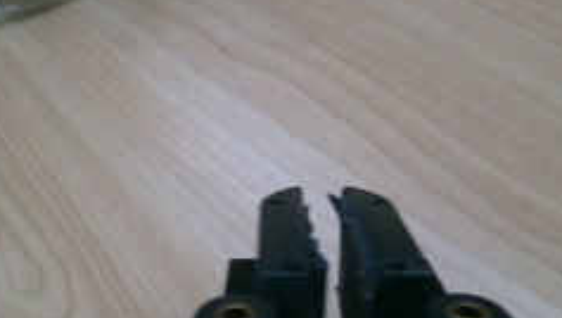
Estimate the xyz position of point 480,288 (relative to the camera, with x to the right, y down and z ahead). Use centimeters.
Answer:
(6.0, 3.9, 15.2)

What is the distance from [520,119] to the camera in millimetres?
197

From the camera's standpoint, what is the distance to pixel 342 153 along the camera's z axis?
0.19 m

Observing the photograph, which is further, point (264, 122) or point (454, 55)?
point (454, 55)

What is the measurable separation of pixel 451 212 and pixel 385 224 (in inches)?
3.53

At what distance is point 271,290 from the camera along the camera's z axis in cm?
7.4

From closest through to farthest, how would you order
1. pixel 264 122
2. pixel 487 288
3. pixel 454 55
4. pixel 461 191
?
1. pixel 487 288
2. pixel 461 191
3. pixel 264 122
4. pixel 454 55

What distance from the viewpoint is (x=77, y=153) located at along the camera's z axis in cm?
18.7

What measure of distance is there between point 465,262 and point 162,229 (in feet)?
0.32

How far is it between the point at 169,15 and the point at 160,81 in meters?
0.04

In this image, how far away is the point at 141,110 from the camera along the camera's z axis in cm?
20.1

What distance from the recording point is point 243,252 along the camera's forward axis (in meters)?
0.16

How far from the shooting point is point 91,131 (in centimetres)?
19.4

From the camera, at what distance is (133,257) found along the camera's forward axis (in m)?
0.16

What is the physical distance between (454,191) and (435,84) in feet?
0.17

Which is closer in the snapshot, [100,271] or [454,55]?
[100,271]

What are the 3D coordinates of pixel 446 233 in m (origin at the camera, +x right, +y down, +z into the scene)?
(0.053, 0.024, 0.164)

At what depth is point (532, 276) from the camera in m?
0.15

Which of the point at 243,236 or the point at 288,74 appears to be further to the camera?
the point at 288,74

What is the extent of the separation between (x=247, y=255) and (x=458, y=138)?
9.0 cm

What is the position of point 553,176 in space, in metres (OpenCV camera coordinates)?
(0.095, 0.006, 0.179)

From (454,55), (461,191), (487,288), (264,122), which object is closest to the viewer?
(487,288)

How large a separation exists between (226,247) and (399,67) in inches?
4.26
